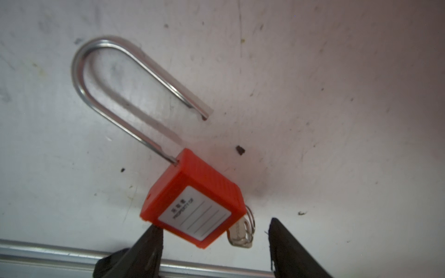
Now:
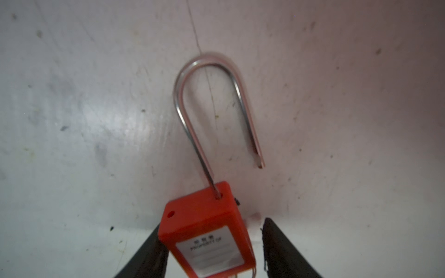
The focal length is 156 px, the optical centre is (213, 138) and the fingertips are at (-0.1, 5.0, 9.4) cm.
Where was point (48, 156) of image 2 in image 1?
[59, 76]
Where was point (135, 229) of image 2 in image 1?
[147, 172]
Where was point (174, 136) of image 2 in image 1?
[196, 61]
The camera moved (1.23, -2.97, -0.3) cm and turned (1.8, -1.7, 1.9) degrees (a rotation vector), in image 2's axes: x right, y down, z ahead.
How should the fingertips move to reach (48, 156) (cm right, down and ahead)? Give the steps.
In image 1: (59, 76)
Lens distortion: small
Without the rotation = (59, 76) rotated by (-1.8, 1.7, -1.9) degrees = (68, 88)
Shift in y = 88 − 156 = -68 px
Pixels from centre = 88 − 138 = -50 px
Depth = (focal length × move down − pixels from centre × move ahead) ÷ shift = (156 × (-2.97) − (-50) × (-0.3)) ÷ (-68) = (-463.32 − 15) ÷ (-68) = -478.32 ÷ (-68) = 7.0 cm
Right of the camera = (x − centre x) × depth ÷ focal length = (48 − 213) × 7.0 ÷ 156 = -7.4 cm
Down from the camera = (y − centre y) × depth ÷ focal length = (156 − 138) × 7.0 ÷ 156 = 0.8 cm
From the fingertips = (right, down, depth) − fingertips = (-7.4, 0.8, 7.0) − (-0.1, 5.0, 9.4) = (-7.3, -4.2, -2.4) cm
Between the fingers? no
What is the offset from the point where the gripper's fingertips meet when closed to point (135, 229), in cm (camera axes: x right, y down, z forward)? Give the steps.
In image 1: (147, 172)
Lens distortion: small
Without the rotation = (147, 172) rotated by (-1.8, 1.7, -1.9) degrees = (153, 179)
Shift in y = 179 − 229 = -50 px
Pixels from centre = 179 − 138 = 41 px
Depth = (focal length × move down − pixels from centre × move ahead) ÷ shift = (156 × (-2.97) − 41 × (-0.3)) ÷ (-50) = (-463.32 − (-12.3)) ÷ (-50) = -451.02 ÷ (-50) = 9.0 cm
Right of the camera ≈ -4.5 cm
Down from the camera ≈ 4.9 cm
From the fingertips = (right, down, depth) − fingertips = (-4.5, 4.9, 9.0) − (-0.1, 5.0, 9.4) = (-4.4, -0.1, -0.4) cm
Between the fingers? maybe
